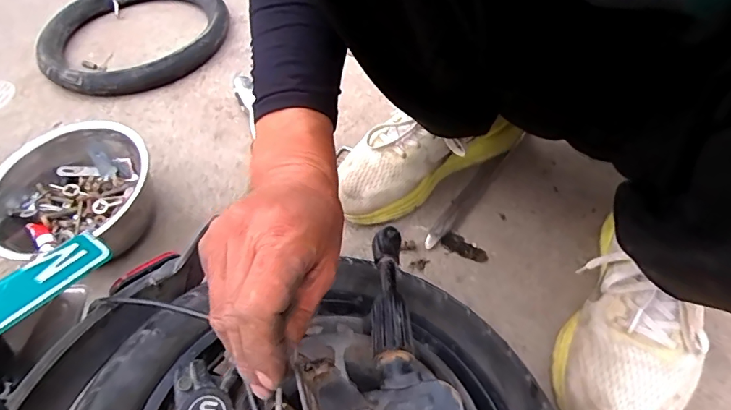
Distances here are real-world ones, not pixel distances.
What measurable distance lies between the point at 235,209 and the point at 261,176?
0.07 meters

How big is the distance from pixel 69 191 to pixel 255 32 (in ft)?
1.19

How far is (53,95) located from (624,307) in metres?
0.81

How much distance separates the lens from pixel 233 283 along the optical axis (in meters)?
0.23

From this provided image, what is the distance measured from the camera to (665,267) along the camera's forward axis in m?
0.27

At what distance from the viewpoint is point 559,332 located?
0.45 meters

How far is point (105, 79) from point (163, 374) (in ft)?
1.79

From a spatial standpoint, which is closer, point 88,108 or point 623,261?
point 623,261

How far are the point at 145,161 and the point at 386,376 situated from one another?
1.205ft

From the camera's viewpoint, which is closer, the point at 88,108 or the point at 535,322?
the point at 535,322

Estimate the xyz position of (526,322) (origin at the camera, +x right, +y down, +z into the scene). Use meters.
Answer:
(0.160, 0.117, 0.457)

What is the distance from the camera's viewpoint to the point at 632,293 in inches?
15.26

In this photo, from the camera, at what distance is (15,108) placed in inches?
27.08

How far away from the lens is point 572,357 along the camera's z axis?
1.328ft

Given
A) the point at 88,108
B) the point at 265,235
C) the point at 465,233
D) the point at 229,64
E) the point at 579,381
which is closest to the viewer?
the point at 265,235

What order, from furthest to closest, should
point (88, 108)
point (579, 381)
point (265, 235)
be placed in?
1. point (88, 108)
2. point (579, 381)
3. point (265, 235)

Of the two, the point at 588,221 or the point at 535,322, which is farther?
the point at 588,221

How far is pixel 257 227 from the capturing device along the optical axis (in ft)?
0.74

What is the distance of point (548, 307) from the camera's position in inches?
18.34

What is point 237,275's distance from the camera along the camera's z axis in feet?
0.74

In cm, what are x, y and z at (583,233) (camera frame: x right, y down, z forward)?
(24.3, 3.2, 51.7)

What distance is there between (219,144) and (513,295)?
1.407ft

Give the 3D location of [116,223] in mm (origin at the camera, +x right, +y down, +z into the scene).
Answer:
(-254, 19, 461)
